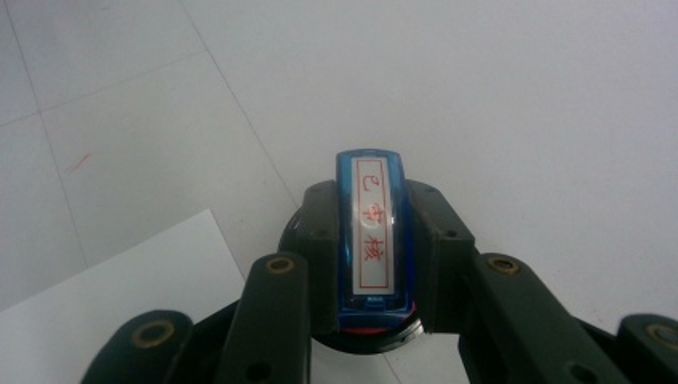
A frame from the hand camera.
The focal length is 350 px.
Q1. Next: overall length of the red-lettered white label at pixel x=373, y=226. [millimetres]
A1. 33 millimetres

